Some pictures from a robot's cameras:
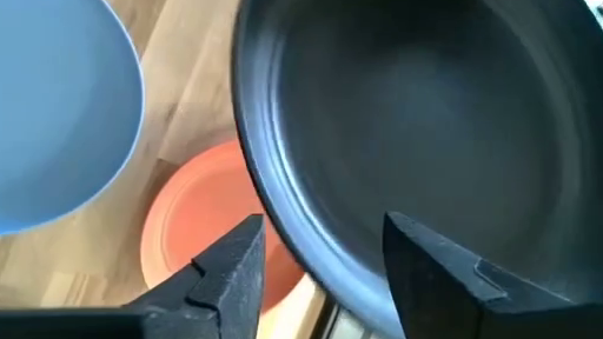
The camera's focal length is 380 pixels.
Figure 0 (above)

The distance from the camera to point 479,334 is six centimetres.
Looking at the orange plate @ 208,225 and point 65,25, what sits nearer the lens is point 65,25.
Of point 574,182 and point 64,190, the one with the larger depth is point 64,190.
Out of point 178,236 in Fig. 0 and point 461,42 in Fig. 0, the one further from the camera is point 178,236 in Fig. 0.
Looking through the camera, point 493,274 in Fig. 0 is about seven centimetres away.
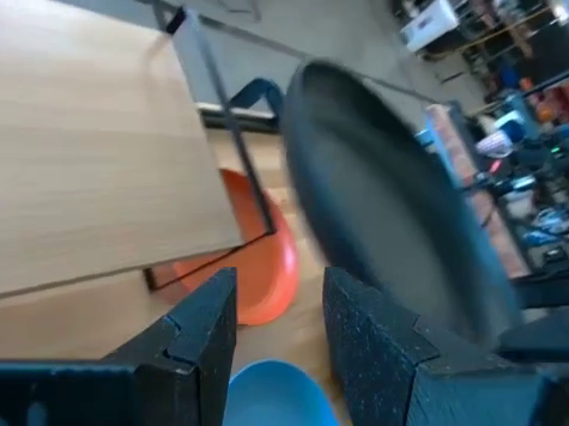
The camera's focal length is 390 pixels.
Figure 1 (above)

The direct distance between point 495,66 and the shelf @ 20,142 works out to five hundred forty-five centimetres.
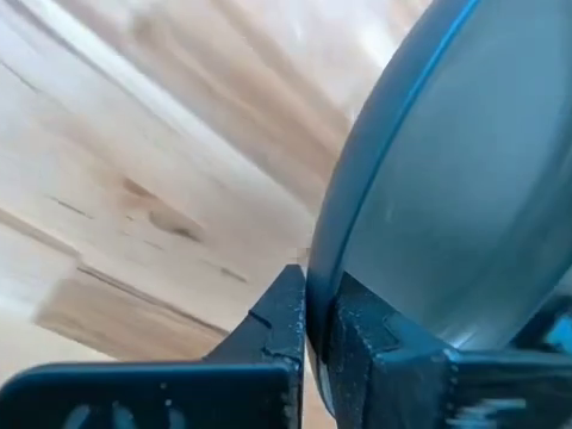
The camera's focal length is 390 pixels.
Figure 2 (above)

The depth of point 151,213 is twenty centimetres.
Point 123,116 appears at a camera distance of eighteen centimetres.
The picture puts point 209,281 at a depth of twenty-two centimetres.
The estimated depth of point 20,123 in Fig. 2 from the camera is seventeen centimetres.
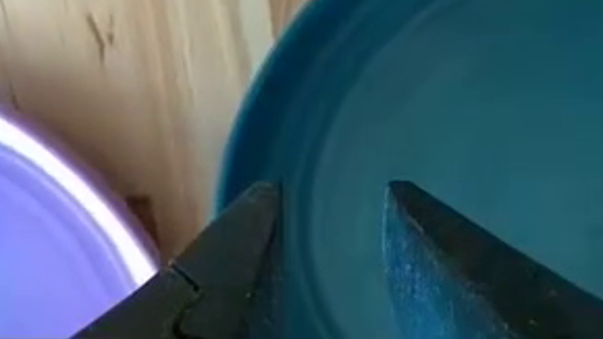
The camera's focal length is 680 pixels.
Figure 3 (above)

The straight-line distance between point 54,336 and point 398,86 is fifteen centimetres.
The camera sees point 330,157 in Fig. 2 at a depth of twenty-three centimetres.
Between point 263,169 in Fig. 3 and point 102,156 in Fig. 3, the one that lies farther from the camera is point 102,156 in Fig. 3.
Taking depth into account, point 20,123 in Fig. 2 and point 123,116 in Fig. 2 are four centimetres apart.
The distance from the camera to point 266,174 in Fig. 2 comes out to twenty-one centimetres.
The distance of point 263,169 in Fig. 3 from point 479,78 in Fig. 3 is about six centimetres.
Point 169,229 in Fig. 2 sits twenty centimetres from the camera.
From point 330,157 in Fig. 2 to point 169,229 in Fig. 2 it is ten centimetres.
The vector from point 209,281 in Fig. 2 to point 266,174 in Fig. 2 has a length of seven centimetres.
